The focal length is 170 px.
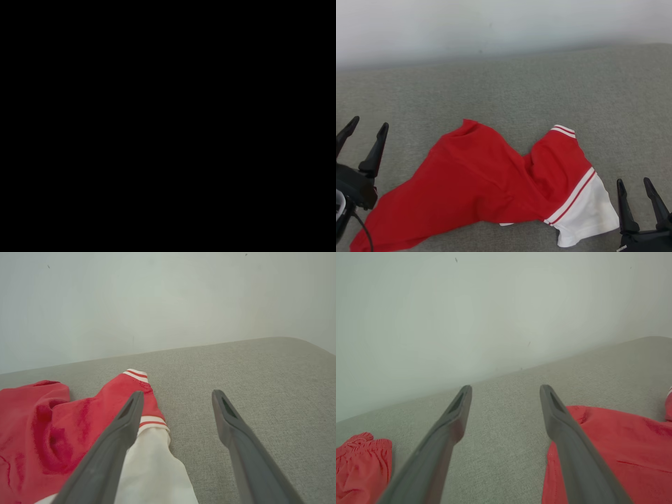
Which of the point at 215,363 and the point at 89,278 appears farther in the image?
the point at 89,278

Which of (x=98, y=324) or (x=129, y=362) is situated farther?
(x=98, y=324)

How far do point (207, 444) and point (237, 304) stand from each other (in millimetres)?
509

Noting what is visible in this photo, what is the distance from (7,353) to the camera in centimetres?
66.1

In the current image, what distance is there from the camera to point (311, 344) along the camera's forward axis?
1.269ft

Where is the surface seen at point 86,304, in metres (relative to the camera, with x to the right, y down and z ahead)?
(-0.252, -0.228, 0.573)

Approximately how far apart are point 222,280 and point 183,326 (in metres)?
0.18

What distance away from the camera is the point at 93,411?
0.20m

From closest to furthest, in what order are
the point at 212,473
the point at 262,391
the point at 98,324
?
the point at 212,473 < the point at 262,391 < the point at 98,324

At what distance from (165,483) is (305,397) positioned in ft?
0.72

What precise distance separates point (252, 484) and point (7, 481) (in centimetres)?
20.8

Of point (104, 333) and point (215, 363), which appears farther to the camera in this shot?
point (104, 333)

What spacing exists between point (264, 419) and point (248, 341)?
304 mm

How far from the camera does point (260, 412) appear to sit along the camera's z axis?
0.682 ft

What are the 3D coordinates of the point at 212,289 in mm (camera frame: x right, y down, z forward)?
(136, -272, 533)

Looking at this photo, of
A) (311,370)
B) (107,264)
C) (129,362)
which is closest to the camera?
(311,370)

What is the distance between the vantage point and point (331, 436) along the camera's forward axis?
0.16 m

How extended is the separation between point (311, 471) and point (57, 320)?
28.73 inches

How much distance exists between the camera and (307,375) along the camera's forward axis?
26.1 centimetres

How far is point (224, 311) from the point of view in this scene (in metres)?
0.56

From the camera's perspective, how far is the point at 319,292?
0.51 meters

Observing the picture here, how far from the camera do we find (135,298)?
0.56m

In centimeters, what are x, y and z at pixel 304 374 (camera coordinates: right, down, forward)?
(23.0, -0.7, 26.5)
